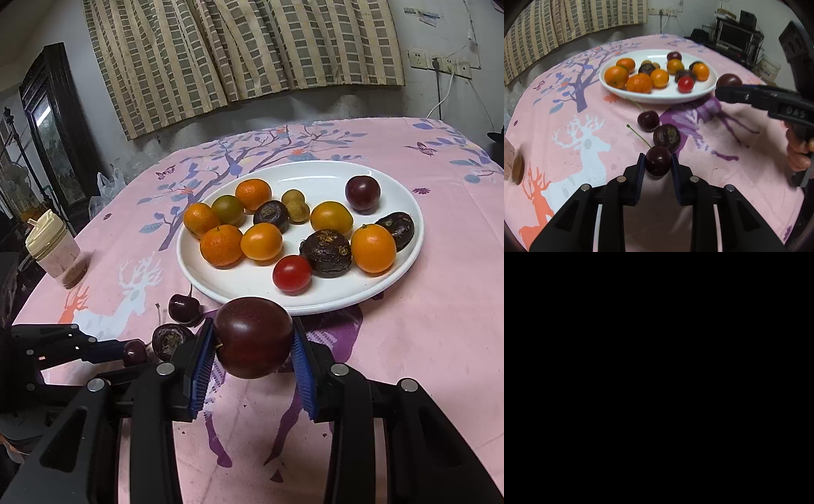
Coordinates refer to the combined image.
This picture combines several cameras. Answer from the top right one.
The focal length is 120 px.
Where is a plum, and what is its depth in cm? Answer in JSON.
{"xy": [728, 80], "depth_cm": 11.4}
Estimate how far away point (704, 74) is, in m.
0.22
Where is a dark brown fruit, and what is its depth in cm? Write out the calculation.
Location: (667, 137)
Edge pixels: (654, 130), (679, 142)
Apparent size = √((679 - 654)² + (142 - 130)²) = 28 px
Real size ≈ 3.4 cm
Depth = focal length × real size / apparent size = 120 × 3.4 / 28 = 14.6 cm
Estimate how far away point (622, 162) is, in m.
0.14
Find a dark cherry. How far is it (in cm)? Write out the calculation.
Location: (658, 163)
Edge pixels: (645, 161), (671, 161)
Apparent size = 671 - 645 = 26 px
Real size ≈ 2.4 cm
Depth = focal length × real size / apparent size = 120 × 2.4 / 26 = 11.1 cm
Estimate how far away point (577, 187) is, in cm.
10.8
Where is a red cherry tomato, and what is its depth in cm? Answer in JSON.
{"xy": [685, 84], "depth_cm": 19.1}
